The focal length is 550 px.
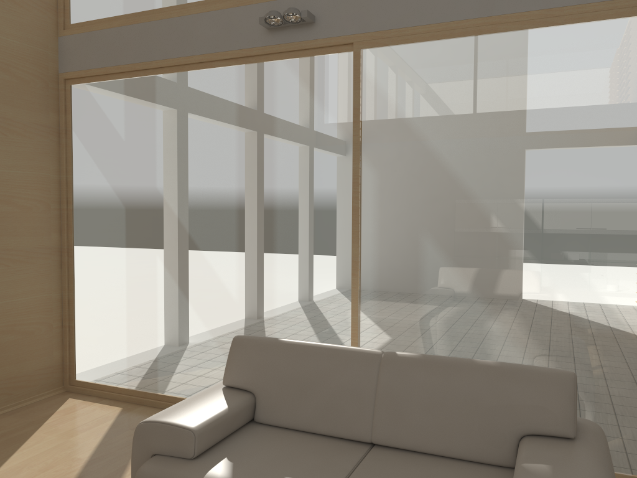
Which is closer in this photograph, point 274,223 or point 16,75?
point 274,223

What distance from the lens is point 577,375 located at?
123 inches

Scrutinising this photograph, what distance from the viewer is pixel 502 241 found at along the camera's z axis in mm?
3267

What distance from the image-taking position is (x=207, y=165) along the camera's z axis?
4105 mm

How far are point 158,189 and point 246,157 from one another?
820mm

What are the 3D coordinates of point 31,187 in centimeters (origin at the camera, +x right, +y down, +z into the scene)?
(-230, -42, 442)

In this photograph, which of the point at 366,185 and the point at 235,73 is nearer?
the point at 366,185

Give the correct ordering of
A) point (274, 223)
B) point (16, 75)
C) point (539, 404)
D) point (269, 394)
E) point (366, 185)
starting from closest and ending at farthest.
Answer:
1. point (539, 404)
2. point (269, 394)
3. point (366, 185)
4. point (274, 223)
5. point (16, 75)

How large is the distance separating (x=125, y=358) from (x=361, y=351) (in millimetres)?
2488

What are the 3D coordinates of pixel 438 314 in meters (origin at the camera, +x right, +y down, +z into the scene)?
(0.75, 0.47, 3.44)

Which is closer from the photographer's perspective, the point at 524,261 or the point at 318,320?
the point at 524,261

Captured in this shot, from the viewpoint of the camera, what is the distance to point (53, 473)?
10.6 ft

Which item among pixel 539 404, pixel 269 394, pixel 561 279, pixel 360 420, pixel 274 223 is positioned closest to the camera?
pixel 539 404

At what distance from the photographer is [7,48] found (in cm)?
420

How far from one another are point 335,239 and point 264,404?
126 centimetres

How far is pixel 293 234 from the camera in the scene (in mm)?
3844

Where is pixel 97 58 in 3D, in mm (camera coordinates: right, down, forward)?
(-1780, -1454, 4454)

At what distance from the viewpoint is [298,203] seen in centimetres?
382

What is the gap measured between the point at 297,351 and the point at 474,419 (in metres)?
0.95

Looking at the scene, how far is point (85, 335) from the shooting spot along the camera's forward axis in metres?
4.67

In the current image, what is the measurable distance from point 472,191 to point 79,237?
323 cm

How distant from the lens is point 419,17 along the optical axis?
3409 millimetres

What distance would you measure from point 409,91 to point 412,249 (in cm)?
100
